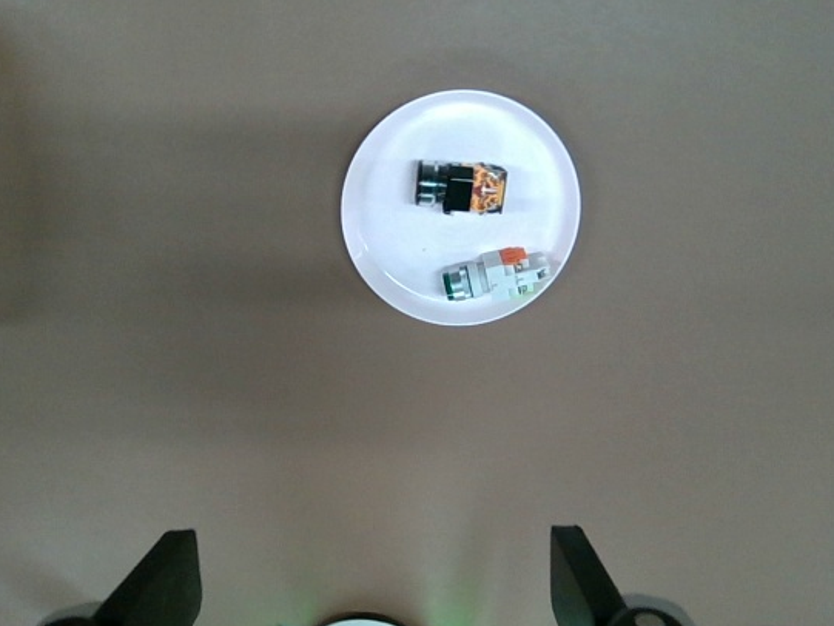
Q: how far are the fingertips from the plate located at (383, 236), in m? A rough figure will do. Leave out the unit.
0.35
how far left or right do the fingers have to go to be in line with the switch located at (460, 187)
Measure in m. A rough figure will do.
0.05 to the right
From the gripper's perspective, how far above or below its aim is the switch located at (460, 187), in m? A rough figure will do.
0.13 up
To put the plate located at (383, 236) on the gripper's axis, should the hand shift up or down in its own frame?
up
